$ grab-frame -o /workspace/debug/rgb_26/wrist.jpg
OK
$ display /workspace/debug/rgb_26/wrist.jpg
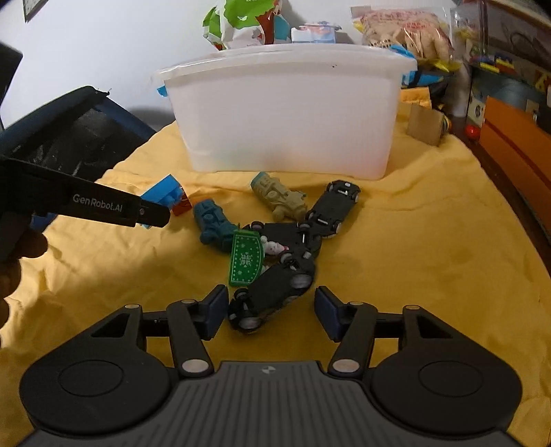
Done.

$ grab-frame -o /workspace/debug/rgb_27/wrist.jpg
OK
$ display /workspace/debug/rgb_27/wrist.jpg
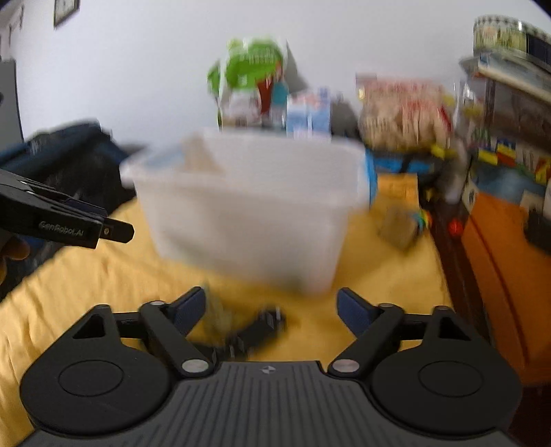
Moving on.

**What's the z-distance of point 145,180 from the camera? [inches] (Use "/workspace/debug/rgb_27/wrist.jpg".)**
Roughly 9.6 inches.

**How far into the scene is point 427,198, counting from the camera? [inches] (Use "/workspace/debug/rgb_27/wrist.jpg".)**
Point 427,198 sits about 19.6 inches away.

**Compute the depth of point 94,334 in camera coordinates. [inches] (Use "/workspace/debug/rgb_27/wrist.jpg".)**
That's 2.7 inches.

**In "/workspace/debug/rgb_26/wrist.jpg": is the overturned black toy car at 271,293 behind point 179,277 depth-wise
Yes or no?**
No

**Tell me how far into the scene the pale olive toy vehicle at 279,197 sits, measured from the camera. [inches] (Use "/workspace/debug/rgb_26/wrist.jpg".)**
It's about 9.3 inches away.

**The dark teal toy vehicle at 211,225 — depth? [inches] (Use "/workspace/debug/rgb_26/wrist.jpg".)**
Approximately 8.3 inches.

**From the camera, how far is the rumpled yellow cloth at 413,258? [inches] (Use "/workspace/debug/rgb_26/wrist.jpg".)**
I'd say 7.1 inches.

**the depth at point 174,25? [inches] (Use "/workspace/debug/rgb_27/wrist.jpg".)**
Approximately 24.8 inches.

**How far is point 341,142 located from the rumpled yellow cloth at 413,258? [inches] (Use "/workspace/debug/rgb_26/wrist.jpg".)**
About 5.5 inches apart.

